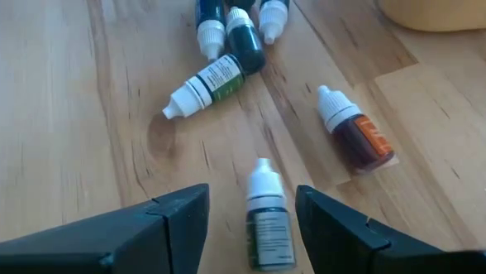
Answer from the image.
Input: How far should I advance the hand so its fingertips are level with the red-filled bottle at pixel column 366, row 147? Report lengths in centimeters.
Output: 1.6
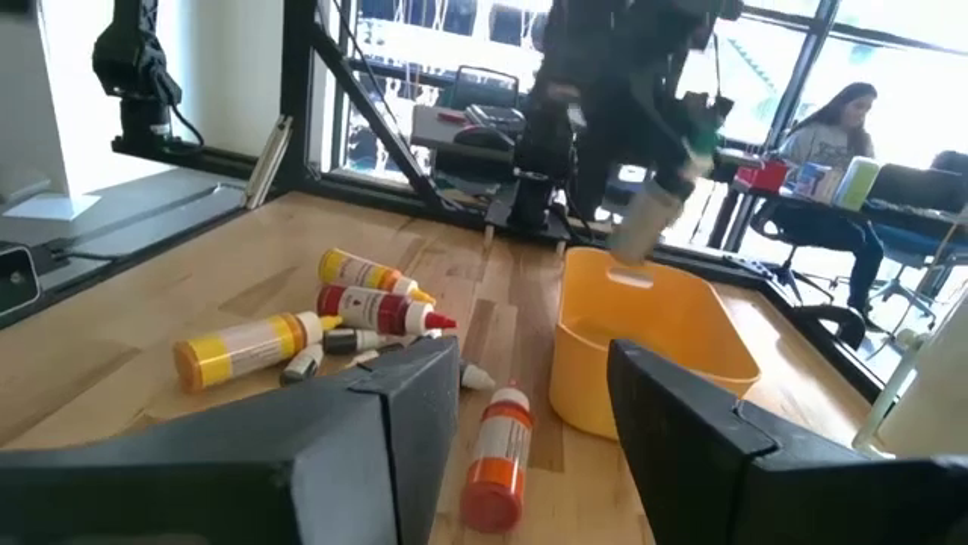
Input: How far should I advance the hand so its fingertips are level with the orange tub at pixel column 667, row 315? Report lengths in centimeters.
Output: 35.1
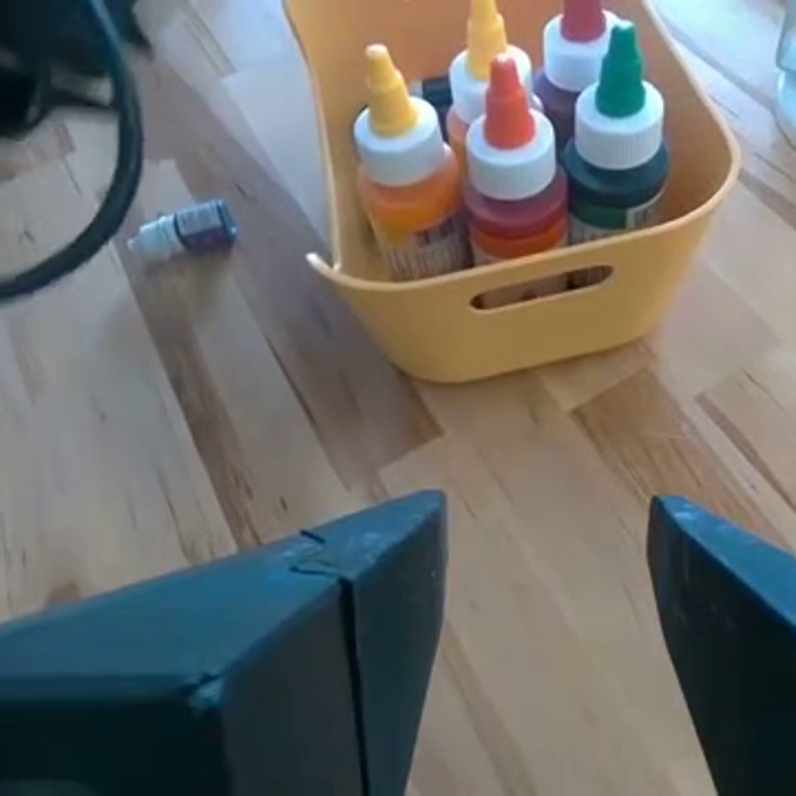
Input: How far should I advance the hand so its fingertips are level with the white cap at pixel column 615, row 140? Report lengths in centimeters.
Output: 13.8
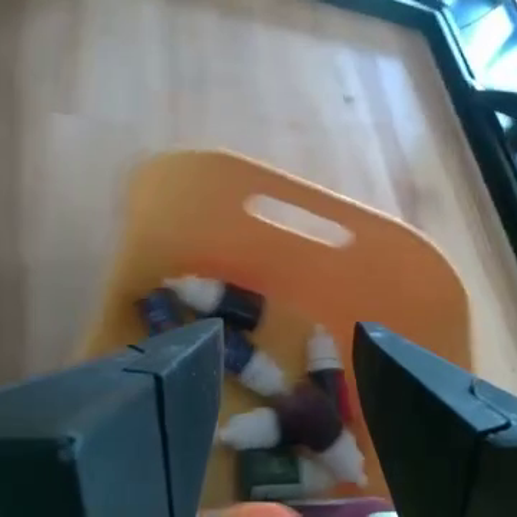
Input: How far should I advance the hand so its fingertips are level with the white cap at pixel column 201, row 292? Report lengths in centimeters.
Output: 10.7
